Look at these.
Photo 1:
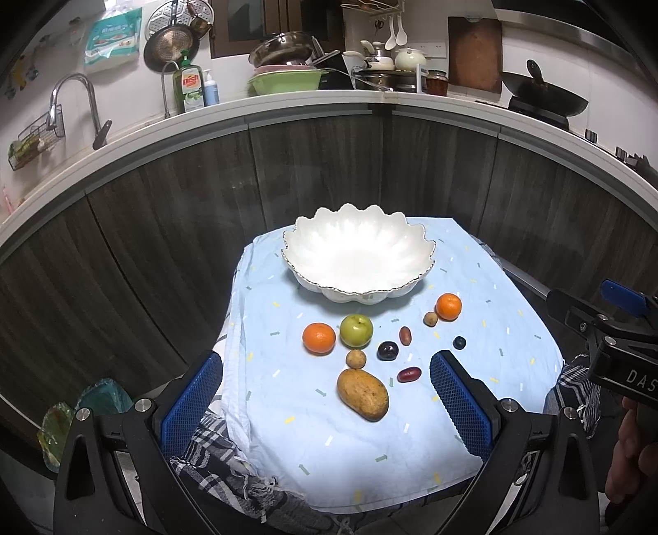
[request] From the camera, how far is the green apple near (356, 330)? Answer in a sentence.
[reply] In camera coordinates, the green apple near (356, 330) has a depth of 0.337 m.
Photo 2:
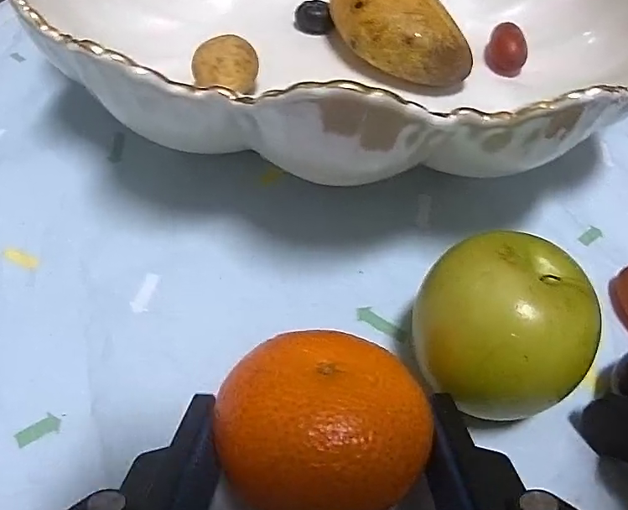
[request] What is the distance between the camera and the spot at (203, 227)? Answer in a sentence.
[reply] The estimated depth of the spot at (203, 227) from the camera is 0.164 m.
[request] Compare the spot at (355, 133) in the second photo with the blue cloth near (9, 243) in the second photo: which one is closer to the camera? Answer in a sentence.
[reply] The spot at (355, 133) in the second photo and the blue cloth near (9, 243) in the second photo differ in depth, and the closer of them is the spot at (355, 133) in the second photo.
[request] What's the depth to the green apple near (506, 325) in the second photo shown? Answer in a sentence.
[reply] The distance between the lens and the green apple near (506, 325) in the second photo shown is 0.102 m.
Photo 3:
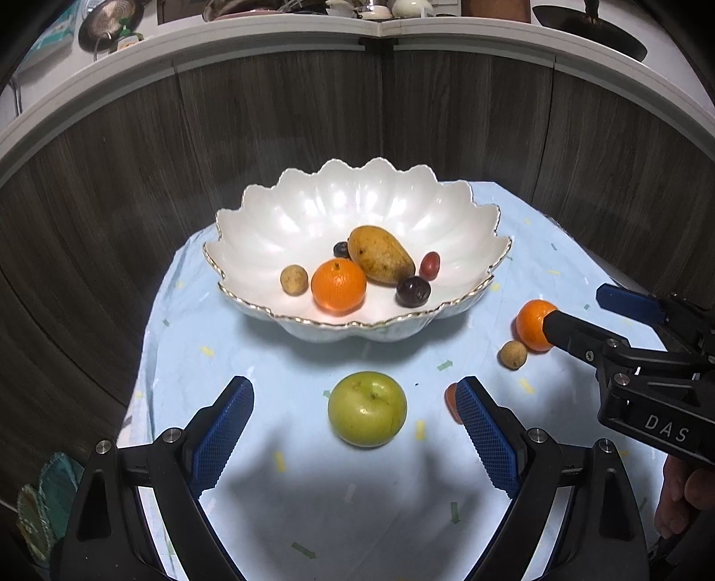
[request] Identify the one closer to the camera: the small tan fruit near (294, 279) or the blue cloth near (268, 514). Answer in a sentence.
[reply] Between the small tan fruit near (294, 279) and the blue cloth near (268, 514), the lens is nearest to the blue cloth.
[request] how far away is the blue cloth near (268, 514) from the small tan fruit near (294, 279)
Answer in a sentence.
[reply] The small tan fruit near (294, 279) and the blue cloth near (268, 514) are 0.188 m apart.
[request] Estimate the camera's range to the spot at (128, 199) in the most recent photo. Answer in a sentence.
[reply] The camera is separated from the spot at (128, 199) in the most recent photo by 0.285 m.
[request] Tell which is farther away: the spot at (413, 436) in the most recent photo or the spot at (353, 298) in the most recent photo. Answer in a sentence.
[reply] Measured from the camera, the farther of the spot at (413, 436) in the most recent photo and the spot at (353, 298) in the most recent photo is the spot at (353, 298) in the most recent photo.
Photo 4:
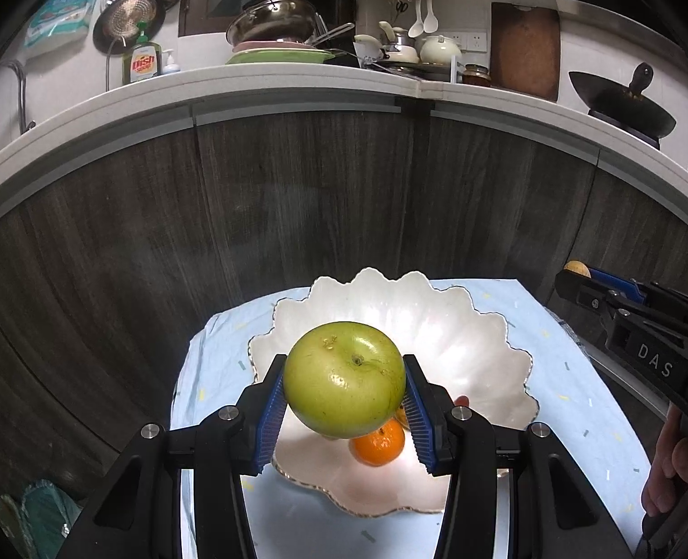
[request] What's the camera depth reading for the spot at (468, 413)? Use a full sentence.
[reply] The distance from the camera to the spot at (468, 413) comes out to 0.068 m.
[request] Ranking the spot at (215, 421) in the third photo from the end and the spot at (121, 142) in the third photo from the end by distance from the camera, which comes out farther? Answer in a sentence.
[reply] Between the spot at (215, 421) in the third photo from the end and the spot at (121, 142) in the third photo from the end, the one lying at greater depth is the spot at (121, 142) in the third photo from the end.
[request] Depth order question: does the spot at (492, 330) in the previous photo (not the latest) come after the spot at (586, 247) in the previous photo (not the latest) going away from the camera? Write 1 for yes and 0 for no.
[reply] 0
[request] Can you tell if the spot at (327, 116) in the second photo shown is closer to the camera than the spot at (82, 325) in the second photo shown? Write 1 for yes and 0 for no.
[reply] 1
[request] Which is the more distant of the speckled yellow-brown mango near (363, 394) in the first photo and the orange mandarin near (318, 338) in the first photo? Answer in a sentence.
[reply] Of the speckled yellow-brown mango near (363, 394) in the first photo and the orange mandarin near (318, 338) in the first photo, the one with the larger depth is the orange mandarin.
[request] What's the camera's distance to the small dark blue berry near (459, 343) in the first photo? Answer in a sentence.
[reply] Looking through the camera, the small dark blue berry near (459, 343) in the first photo is about 0.337 m away.
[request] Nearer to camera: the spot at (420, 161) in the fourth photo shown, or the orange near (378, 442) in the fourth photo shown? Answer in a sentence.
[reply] In the depth comparison of the spot at (420, 161) in the fourth photo shown and the orange near (378, 442) in the fourth photo shown, the closer one is the orange near (378, 442) in the fourth photo shown.
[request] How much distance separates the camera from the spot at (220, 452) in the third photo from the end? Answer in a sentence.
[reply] In camera coordinates, the spot at (220, 452) in the third photo from the end has a depth of 0.100 m.
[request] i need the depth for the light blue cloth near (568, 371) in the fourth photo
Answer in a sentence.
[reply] The distance from the camera to the light blue cloth near (568, 371) in the fourth photo is 0.278 m.
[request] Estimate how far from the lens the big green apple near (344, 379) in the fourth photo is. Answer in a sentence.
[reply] In camera coordinates, the big green apple near (344, 379) in the fourth photo has a depth of 0.083 m.
